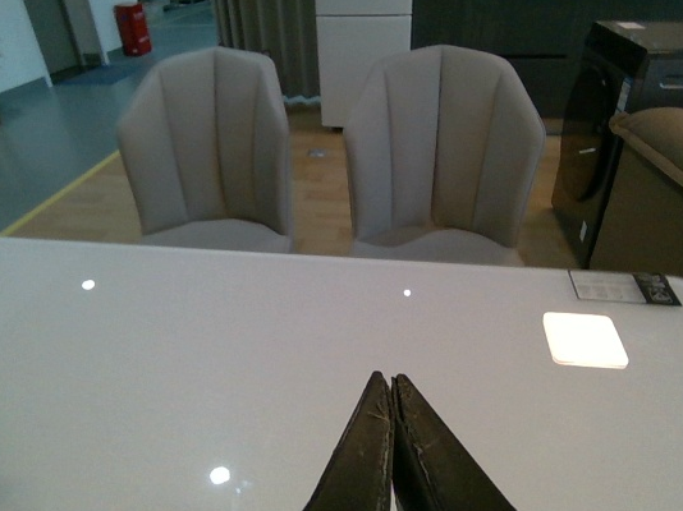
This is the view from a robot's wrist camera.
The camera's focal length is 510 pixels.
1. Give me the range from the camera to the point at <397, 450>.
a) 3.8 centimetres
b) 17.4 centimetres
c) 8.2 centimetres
c
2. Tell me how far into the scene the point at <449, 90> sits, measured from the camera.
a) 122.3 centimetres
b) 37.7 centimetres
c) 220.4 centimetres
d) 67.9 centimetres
a
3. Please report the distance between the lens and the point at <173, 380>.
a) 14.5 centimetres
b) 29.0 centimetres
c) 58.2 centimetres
c
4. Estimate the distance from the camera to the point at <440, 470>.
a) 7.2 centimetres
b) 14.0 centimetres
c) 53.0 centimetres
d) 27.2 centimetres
a
